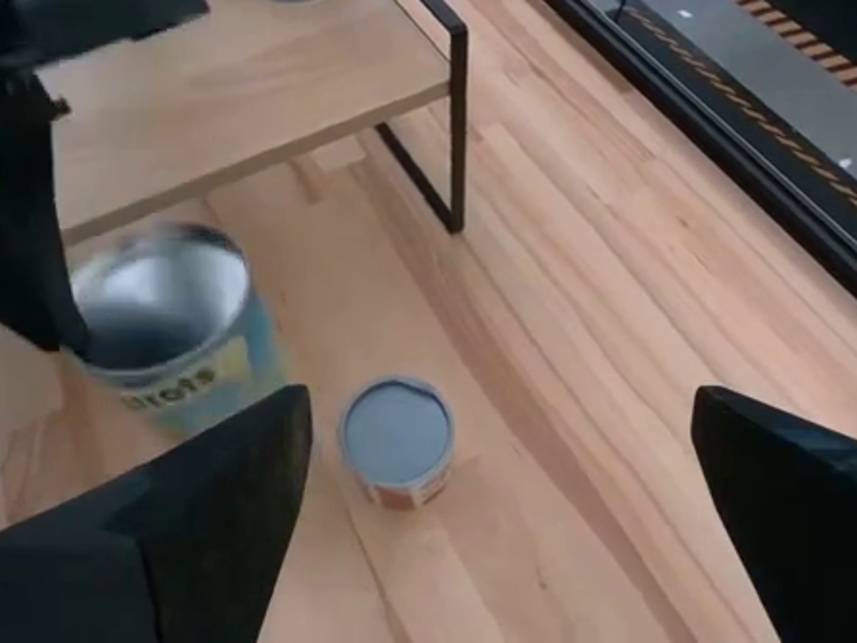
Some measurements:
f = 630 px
[request] Would the gripper have to move left or right to meet the can at (183, 352)?
[reply] My answer: left.
[request] Tell me whether the jaws would still fall short of the can at (183, 352) once pushed 20 cm along their axis. (yes/no)
[reply] No.
